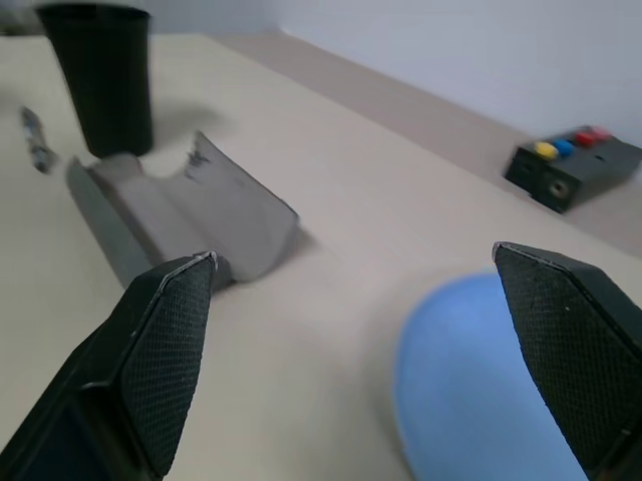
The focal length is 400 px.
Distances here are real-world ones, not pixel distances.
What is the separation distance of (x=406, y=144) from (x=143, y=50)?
0.970ft

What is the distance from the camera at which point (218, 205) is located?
0.319 meters

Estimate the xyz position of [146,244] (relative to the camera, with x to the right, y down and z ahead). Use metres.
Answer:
(-0.118, 0.003, 0.275)

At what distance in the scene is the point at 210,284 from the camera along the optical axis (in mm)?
95

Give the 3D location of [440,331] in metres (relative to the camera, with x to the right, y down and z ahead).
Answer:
(0.074, 0.054, 0.234)

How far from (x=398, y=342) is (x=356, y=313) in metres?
0.031

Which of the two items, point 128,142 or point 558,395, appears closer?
point 558,395

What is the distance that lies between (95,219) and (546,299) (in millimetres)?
267

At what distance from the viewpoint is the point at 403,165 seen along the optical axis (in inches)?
16.88

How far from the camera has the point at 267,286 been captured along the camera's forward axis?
25.9 centimetres

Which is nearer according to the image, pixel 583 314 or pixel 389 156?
pixel 583 314

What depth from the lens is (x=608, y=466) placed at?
2.44 inches

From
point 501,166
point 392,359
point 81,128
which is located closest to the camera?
point 392,359

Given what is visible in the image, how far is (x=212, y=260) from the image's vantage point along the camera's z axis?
0.317ft

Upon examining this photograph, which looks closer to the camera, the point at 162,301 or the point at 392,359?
the point at 162,301

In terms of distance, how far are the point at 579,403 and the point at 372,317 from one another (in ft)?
0.597

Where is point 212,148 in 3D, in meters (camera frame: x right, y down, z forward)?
(-0.092, -0.080, 0.349)

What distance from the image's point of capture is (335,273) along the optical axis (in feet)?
0.905

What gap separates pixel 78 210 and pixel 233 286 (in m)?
0.143

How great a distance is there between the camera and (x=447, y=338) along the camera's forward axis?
0.232 m

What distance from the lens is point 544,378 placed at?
0.256ft

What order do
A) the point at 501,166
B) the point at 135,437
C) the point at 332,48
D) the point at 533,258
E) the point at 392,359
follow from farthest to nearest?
the point at 332,48, the point at 501,166, the point at 392,359, the point at 533,258, the point at 135,437
